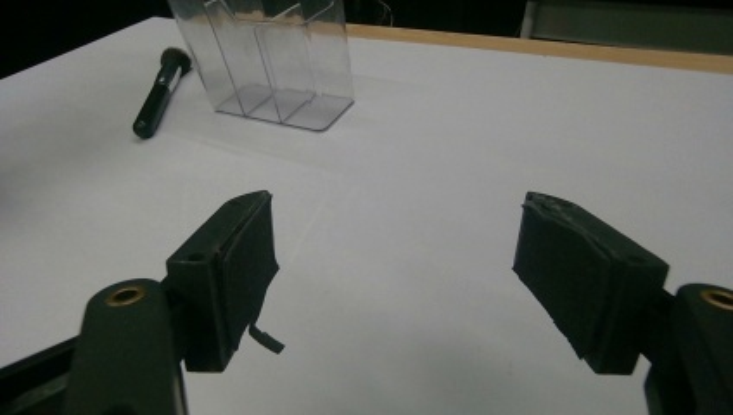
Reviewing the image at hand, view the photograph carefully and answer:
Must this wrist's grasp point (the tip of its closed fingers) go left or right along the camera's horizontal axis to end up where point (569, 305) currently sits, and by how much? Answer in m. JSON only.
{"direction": "right", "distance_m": 0.037}

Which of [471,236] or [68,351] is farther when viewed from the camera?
[471,236]

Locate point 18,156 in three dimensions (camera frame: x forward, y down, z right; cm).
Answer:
(32.6, -4.4, -30.4)

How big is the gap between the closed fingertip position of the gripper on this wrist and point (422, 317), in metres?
0.085

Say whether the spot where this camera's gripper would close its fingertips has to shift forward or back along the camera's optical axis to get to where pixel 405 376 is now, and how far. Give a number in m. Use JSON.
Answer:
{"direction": "forward", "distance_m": 0.049}

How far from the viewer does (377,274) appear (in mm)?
201

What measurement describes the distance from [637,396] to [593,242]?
11.5cm

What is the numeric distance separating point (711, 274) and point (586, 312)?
16.0cm

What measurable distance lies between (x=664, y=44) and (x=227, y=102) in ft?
5.257

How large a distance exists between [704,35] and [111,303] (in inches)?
69.41

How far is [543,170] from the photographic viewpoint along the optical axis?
0.248 metres

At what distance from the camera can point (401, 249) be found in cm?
21.1

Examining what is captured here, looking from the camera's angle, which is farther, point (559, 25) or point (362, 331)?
point (559, 25)

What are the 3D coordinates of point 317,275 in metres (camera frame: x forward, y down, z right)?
(0.204, 0.037, -0.026)

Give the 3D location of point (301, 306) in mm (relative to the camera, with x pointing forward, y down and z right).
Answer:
(191, 51, -33)

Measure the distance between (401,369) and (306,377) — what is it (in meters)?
0.042

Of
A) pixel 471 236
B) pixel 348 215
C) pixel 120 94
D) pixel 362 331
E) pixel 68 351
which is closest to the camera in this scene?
pixel 68 351

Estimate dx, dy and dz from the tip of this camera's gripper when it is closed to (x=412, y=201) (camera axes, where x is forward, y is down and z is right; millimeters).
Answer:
(127, -10, 21)

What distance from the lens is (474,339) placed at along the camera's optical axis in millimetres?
170

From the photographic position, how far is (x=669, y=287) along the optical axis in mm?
178

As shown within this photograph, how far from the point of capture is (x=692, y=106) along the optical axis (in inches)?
11.13

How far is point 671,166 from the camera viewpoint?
9.34 inches

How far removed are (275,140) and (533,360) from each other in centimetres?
23.8

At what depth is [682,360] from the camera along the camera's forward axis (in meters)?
0.060

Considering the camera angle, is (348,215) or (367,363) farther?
(348,215)

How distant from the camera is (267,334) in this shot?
7.08 inches

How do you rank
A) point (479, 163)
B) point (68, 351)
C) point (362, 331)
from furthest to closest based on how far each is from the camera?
point (479, 163) > point (362, 331) > point (68, 351)
